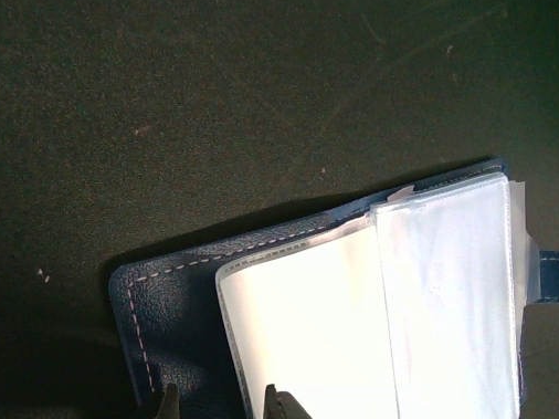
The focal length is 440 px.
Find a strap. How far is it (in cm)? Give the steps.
Position in the image: (555, 264)
Edge pixels: (554, 301), (556, 252)
Size in the image = √((556 − 554)² + (301 − 252)²) = 49 px
Physical size ≈ 2.0 cm
Distance from the camera = focal length × physical size ÷ size in the image = 440 × 2.0 ÷ 49 = 18.0 cm
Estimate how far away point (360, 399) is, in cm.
12.4
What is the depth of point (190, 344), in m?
0.100
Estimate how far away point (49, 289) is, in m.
0.085
